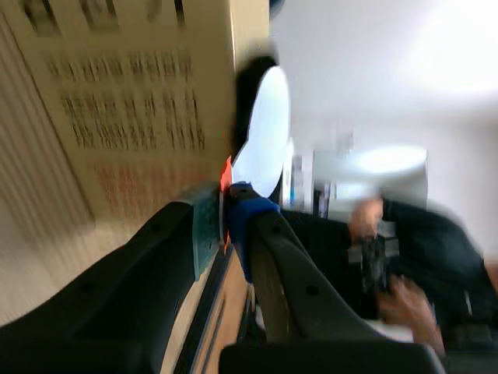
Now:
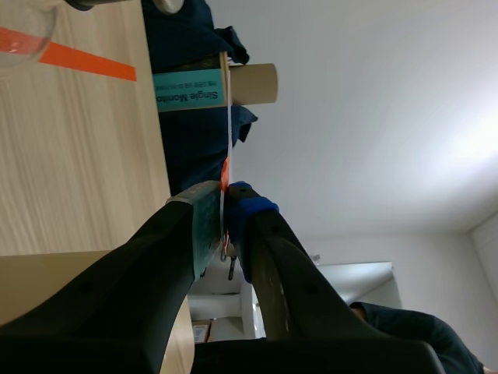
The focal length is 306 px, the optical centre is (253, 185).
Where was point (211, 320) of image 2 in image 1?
hidden
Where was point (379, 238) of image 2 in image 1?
[420, 126]
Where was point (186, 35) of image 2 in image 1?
out of view
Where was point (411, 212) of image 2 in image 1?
[465, 97]
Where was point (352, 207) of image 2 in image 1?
[401, 86]
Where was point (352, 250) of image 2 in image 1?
[389, 136]
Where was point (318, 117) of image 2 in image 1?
out of view
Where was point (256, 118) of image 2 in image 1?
out of view
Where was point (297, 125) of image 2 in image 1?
out of view
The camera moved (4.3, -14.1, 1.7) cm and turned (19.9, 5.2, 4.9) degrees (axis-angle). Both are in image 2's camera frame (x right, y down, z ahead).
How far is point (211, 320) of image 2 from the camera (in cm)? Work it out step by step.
In image 1: hidden, so can't triangulate
Estimated depth ~ 229.2 cm
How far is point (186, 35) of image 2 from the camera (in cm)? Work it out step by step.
In image 1: out of view, so can't triangulate
Estimated depth ~ 50.9 cm
